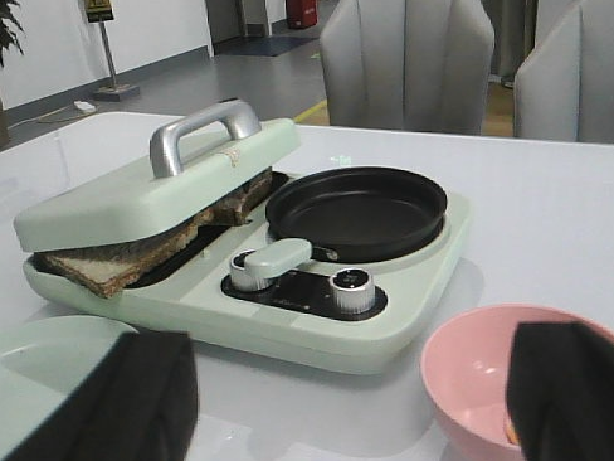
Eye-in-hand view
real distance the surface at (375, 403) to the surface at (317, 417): 0.04 m.
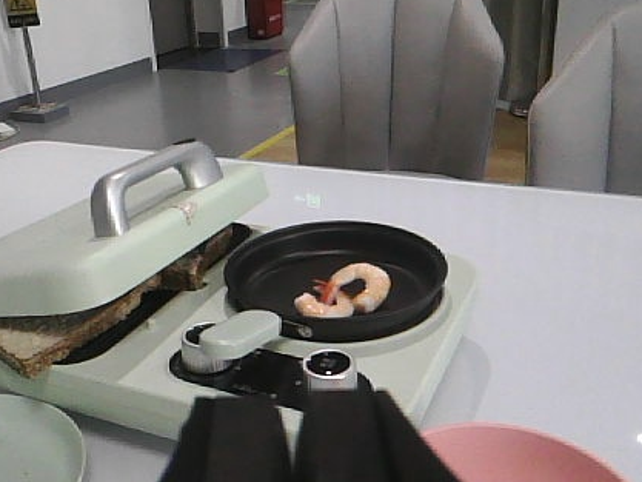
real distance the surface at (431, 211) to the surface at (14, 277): 0.50 m.
